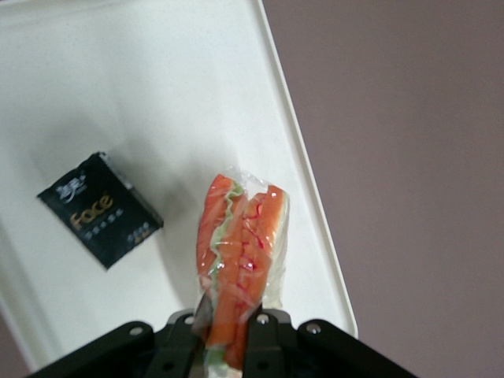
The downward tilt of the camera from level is 77°.
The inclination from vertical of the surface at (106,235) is 85°.
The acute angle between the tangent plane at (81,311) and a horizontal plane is 0°.
